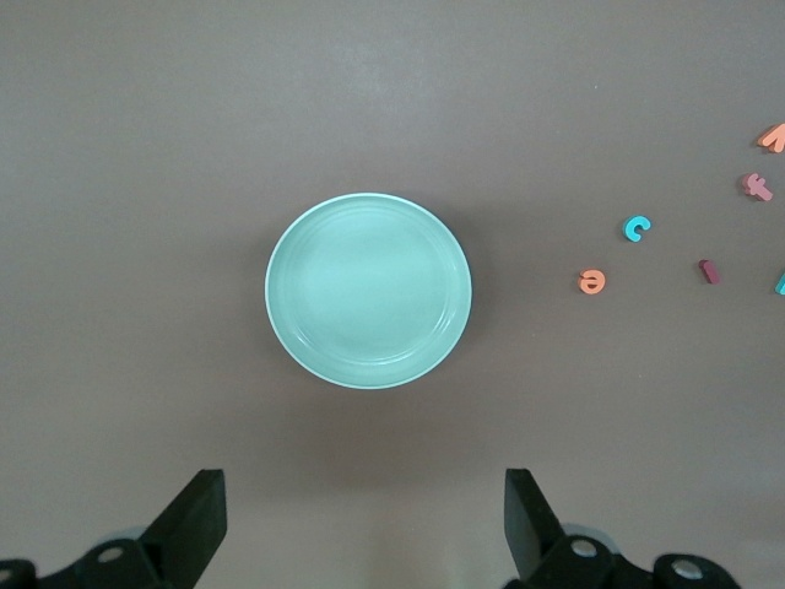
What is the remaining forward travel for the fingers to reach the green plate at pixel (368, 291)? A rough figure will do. 0.32 m
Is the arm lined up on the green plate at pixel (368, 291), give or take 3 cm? no
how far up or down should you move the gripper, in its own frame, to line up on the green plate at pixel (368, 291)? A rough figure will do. 0.04 m up
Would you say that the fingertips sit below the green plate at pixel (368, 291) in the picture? yes
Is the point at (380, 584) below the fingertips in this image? yes
